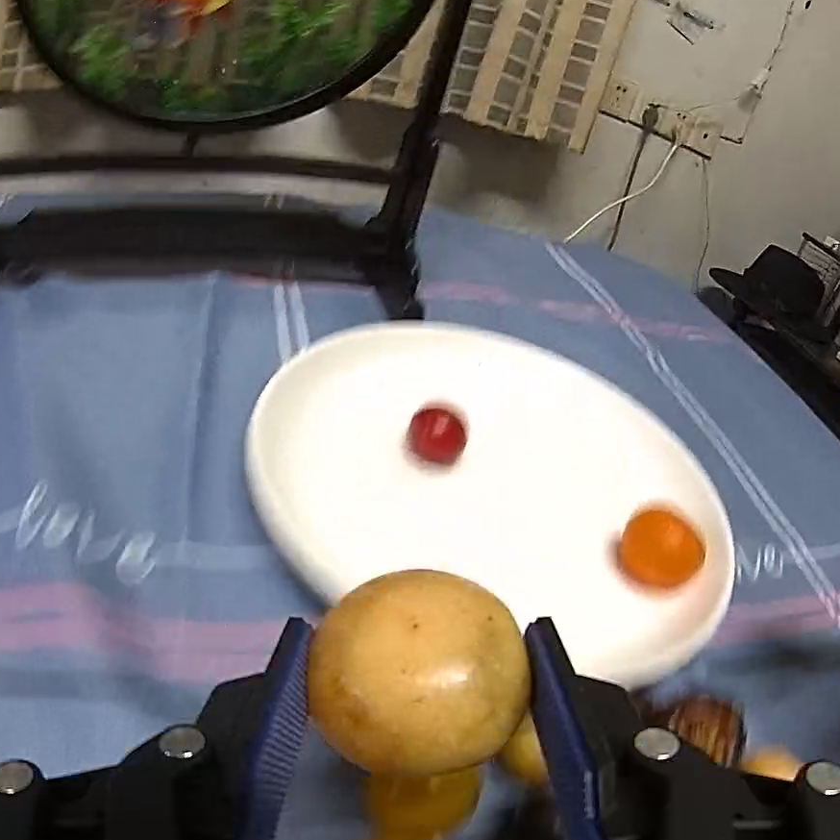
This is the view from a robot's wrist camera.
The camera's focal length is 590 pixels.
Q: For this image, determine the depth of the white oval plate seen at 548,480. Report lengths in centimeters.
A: Around 33.0cm.
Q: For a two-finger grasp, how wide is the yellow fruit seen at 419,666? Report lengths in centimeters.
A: Around 4.1cm.
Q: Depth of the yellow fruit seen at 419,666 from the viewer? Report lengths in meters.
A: Around 0.098m.
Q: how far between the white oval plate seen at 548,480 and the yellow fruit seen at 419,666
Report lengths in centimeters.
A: Around 24.5cm.
